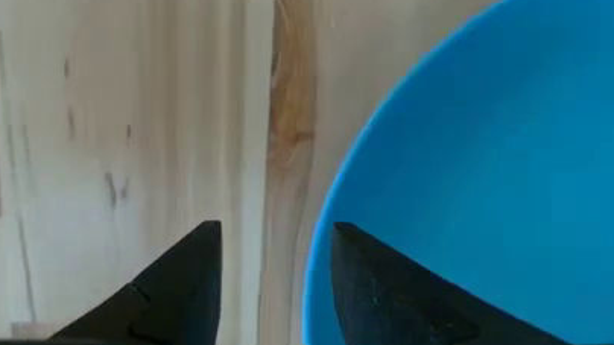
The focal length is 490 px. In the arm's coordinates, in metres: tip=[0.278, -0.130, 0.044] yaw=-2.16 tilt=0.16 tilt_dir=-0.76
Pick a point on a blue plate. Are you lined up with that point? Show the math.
Blue plate: at (531, 170)
Spot straight below the gripper: (264, 183)
Error right in the image ≈ 0.092 m
Error up in the image ≈ 0.003 m
Image right, in the arm's axes = (cos(yaw), sin(yaw)) = (cos(-2.16), sin(-2.16)) = (-0.556, -0.831)
Image up, in the arm's axes = (-sin(yaw), cos(yaw)) = (0.831, -0.556)
Move = error right × image right + error up × image up = 0.092 × (-0.556, -0.831) + 0.003 × (0.831, -0.556) = (-0.049, -0.078) m
Target = tip + move = (0.278, -0.130) + (-0.049, -0.078) = (0.229, -0.208) m
Length of the move = √((-0.049)² + (-0.078)²) = 0.092 m
Lined up (within 0.02 m)? 0.092 ≥ 0.02, so no
